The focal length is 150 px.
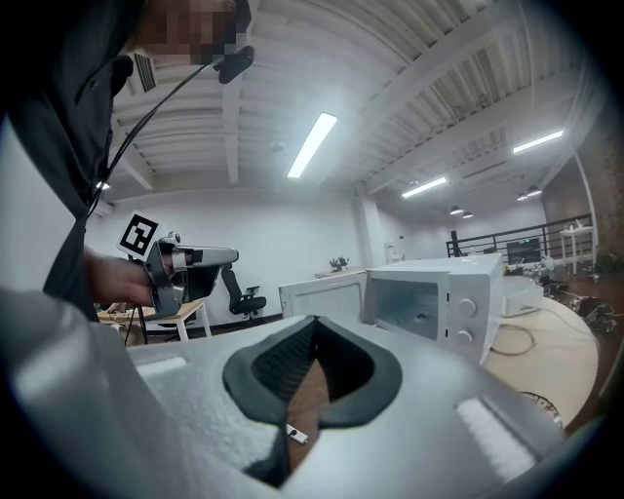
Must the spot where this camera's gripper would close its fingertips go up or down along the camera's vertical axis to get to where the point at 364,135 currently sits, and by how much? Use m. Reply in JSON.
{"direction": "up", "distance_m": 1.565}

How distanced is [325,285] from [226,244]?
2.543m

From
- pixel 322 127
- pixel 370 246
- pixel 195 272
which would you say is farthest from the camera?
pixel 370 246

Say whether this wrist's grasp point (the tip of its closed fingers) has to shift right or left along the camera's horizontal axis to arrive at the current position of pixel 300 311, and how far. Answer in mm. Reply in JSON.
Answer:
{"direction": "left", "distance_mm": 49}

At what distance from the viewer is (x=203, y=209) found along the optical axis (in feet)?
7.558

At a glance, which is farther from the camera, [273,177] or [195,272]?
[273,177]

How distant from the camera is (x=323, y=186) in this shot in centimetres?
340.8

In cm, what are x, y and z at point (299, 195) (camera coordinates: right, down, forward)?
(-36.7, -110.6, 313.9)

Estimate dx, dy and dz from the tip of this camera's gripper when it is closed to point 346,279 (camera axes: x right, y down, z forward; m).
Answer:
(0.120, 0.073, 0.436)

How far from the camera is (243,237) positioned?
2581mm

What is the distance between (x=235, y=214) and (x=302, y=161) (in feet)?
5.371

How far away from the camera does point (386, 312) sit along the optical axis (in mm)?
515

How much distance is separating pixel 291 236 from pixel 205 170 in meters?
2.155

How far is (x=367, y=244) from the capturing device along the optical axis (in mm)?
3597

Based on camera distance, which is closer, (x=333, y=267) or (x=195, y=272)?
(x=195, y=272)

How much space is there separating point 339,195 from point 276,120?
233.1cm

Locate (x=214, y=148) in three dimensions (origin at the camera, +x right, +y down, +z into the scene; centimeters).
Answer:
(-162.5, -154.2, 182.1)

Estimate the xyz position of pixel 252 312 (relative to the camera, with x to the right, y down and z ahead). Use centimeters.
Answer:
(-115.2, 119.2, 239.3)

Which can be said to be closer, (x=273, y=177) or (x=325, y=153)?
(x=325, y=153)

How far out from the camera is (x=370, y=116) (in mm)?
1459

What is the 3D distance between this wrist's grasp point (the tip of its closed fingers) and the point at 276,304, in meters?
2.896

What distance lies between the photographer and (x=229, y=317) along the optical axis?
222.3cm

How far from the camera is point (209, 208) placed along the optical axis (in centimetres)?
235.4

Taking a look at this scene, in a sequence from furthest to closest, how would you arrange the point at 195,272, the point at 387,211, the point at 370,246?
1. the point at 387,211
2. the point at 370,246
3. the point at 195,272

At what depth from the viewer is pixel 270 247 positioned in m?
2.773

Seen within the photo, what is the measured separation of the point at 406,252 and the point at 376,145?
3.358 m

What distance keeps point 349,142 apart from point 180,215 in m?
3.119
